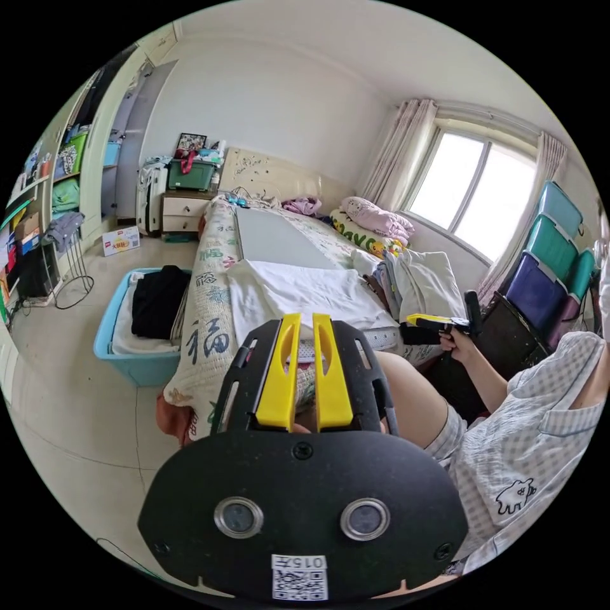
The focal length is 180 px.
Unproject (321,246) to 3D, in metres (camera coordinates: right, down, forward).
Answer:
(0.091, -0.408, 1.098)

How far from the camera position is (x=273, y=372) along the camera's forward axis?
7.9 cm

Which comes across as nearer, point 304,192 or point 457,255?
point 457,255

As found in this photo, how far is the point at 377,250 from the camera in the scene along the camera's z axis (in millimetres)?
1508

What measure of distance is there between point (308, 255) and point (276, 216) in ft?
2.852

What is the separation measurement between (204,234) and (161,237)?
1.193 m

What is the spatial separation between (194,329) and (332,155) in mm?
2804

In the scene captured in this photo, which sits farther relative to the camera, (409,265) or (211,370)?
(409,265)

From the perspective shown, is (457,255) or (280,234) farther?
(457,255)

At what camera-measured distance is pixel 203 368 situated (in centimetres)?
28.1

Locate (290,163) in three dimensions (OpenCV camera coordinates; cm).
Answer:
(-21.8, -187.6, 182.6)

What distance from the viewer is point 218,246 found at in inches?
26.55

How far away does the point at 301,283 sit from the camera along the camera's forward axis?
0.585 metres

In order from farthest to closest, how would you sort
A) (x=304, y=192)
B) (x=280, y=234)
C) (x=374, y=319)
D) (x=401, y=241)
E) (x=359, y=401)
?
(x=304, y=192) > (x=401, y=241) > (x=280, y=234) > (x=374, y=319) > (x=359, y=401)

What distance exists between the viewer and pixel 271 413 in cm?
6.1

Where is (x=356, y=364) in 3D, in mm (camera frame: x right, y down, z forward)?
(24, 26, 82)

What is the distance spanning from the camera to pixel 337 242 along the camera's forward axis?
1.373m

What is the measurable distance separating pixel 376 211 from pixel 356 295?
1.322 m

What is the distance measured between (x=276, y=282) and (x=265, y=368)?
46.7cm

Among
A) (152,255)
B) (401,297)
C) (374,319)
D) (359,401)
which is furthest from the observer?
(152,255)

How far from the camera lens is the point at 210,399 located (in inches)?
11.00

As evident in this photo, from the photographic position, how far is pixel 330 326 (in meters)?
0.108

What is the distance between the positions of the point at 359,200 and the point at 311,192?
836mm
